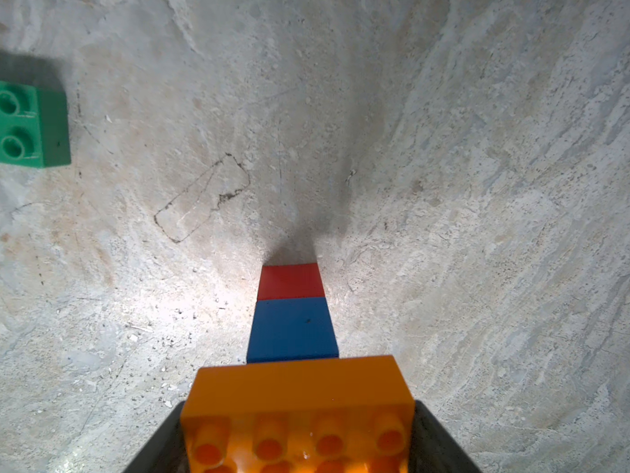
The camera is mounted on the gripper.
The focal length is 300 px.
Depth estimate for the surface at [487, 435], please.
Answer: 228 mm
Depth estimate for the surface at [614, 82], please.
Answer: 169 mm
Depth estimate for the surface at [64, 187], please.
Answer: 148 mm
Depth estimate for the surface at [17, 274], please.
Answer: 156 mm
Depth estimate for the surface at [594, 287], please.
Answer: 203 mm
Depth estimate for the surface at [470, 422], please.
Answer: 223 mm
